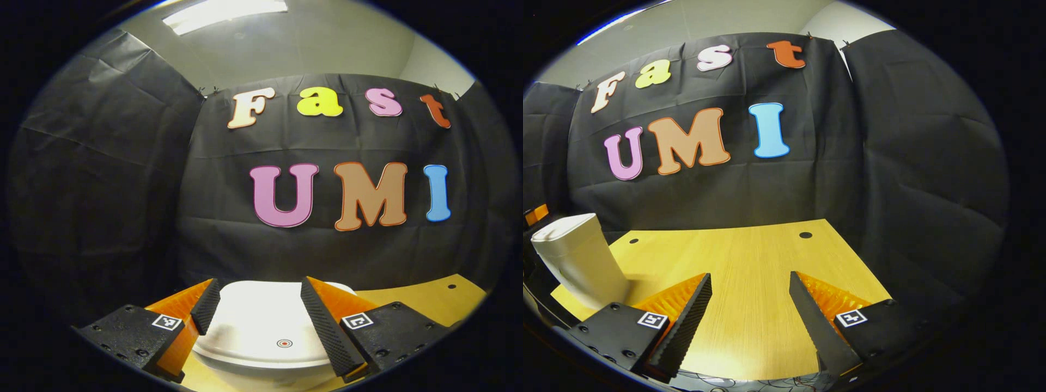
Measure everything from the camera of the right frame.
### I need to know if the light wooden table at pixel (750, 256) is closer than 300 mm to the camera. (Y/N)
N

### Distance of the point at (691, 245) from the lens? Answer in millimetres.
approximately 679 mm

### Depth reading at the point at (658, 241)? Answer in millimetres.
approximately 686 mm

### I need the actual distance from the point at (752, 150) to the light wooden table at pixel (750, 256), not the on-screen one. Answer in millimetres.
approximately 537 mm

### i need the depth for the point at (895, 179)
Answer in millimetres.
approximately 719 mm

